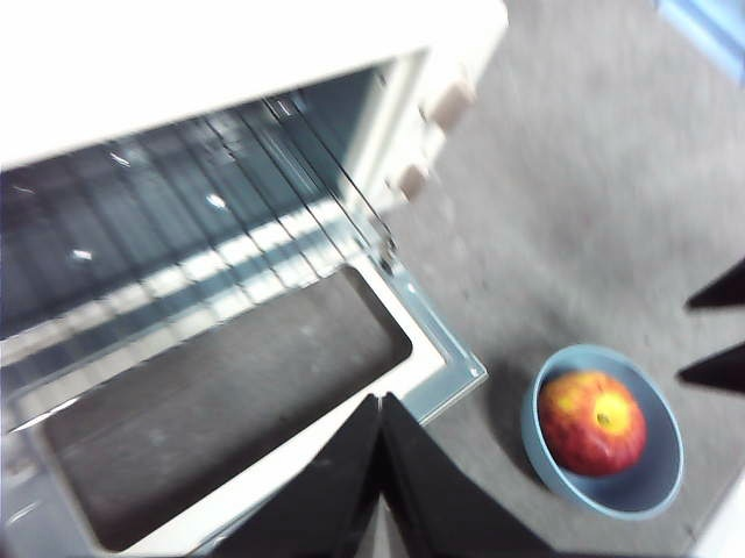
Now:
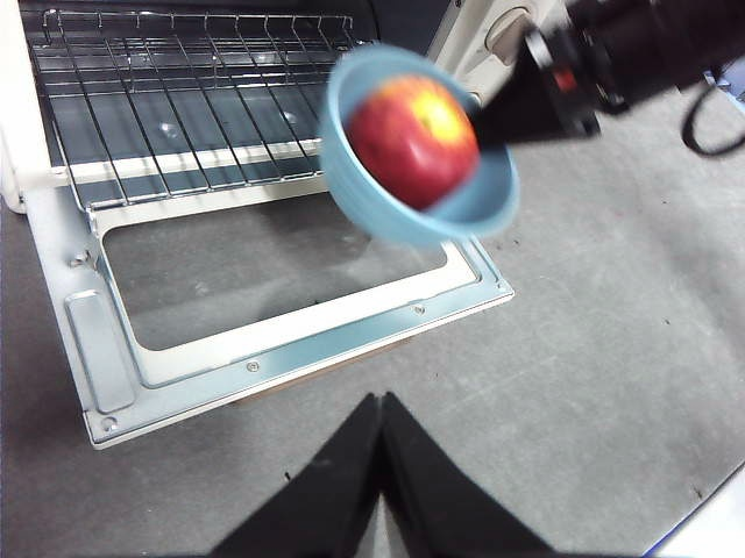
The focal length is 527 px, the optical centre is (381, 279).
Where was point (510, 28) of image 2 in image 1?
[447, 97]
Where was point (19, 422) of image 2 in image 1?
out of view
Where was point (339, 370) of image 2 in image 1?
hidden
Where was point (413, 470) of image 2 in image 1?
on the gripper
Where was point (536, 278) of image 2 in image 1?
[508, 323]
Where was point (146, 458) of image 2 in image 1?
out of view
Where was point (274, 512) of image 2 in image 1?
on the gripper
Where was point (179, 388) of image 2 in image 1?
out of view
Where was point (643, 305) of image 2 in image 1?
[620, 325]
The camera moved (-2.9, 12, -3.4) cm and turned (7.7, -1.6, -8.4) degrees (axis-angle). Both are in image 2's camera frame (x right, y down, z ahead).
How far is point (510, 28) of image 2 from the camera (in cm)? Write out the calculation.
Match in image 1: (447, 97)
Lens distortion: small
Without the rotation = (447, 97) rotated by (-7.7, 1.6, 8.4) degrees = (479, 184)
Disparity in y = 184 - 28 = 156 px
Pixels from centre = 184 - 279 = -95 px
Depth = (focal length * move down - pixels from centre * move ahead) / disparity = (527 * 12 - (-95) * (-3.4)) / 156 = (6324 - 323) / 156 = 6001 / 156 = 38.5 cm
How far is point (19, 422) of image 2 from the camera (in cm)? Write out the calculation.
Match in image 1: out of view, so can't triangulate
Depth ~ 28.6 cm
